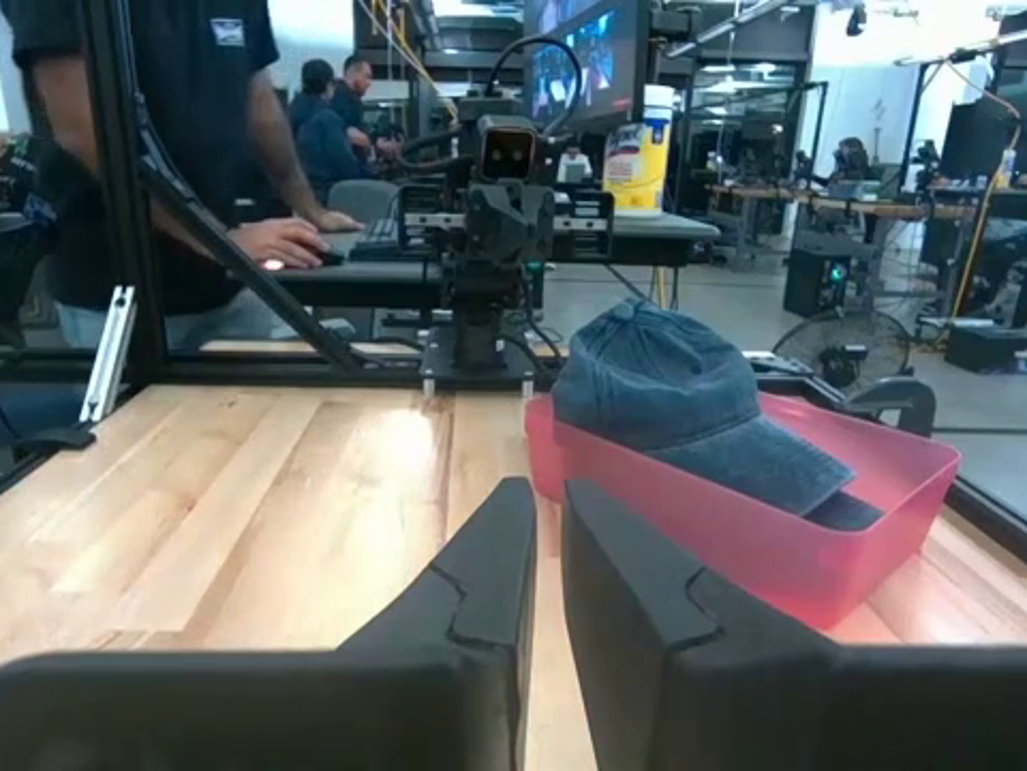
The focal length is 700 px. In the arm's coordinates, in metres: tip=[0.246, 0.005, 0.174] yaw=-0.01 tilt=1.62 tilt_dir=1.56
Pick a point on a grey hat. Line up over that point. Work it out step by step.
Grey hat: at (653, 388)
Going straight down, the gripper lands: below the image
Gap right in the image ≈ 0.109 m
Gap up in the image ≈ 0.355 m
Image right, in the arm's axes = (cos(yaw), sin(yaw)) = (cos(-0.01), sin(-0.01)) = (1.000, -0.010)
Image up, in the arm's axes = (-sin(yaw), cos(yaw)) = (0.010, 1.000)
Move = gap right · image right + gap up · image up = 0.109 · (1.000, -0.010) + 0.355 · (0.010, 1.000) = (0.113, 0.354) m
Target = tip + move = (0.246, 0.005) + (0.113, 0.354) = (0.359, 0.359) m
Length of the move = √(0.113² + 0.354²) = 0.372 m
Lined up before the move (within 0.02 m)? 0.372 ≥ 0.02, so no
